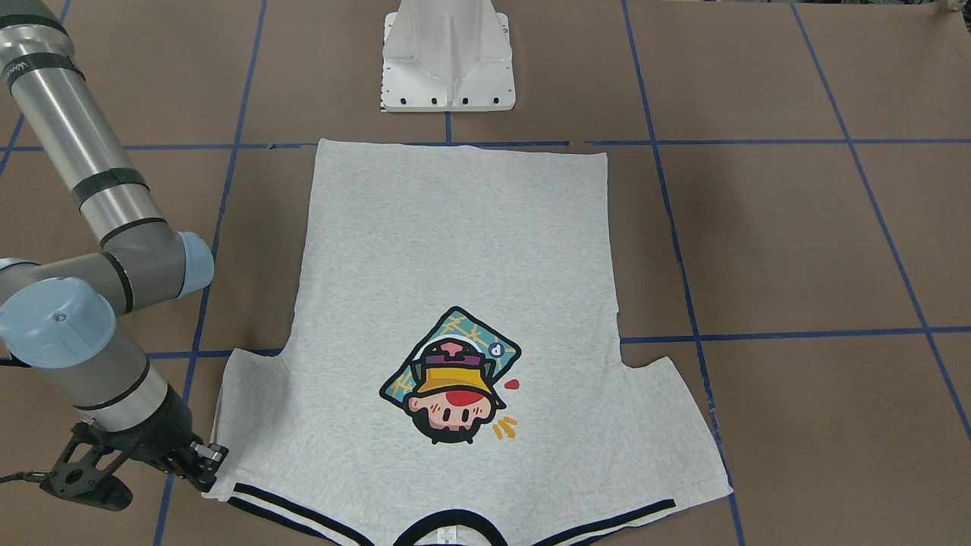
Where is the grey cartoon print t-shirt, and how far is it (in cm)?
(451, 369), 81.5 cm
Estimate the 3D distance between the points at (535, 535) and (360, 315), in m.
0.42
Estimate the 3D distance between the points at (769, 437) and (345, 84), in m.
0.99
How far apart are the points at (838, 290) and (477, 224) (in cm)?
63.9
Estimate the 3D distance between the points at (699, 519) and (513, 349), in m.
0.35
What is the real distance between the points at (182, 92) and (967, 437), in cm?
148.3
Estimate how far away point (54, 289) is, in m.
0.44
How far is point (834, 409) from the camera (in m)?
0.82
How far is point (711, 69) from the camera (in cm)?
112.1
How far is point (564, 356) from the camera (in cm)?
83.3
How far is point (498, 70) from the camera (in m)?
1.07
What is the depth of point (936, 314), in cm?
89.5
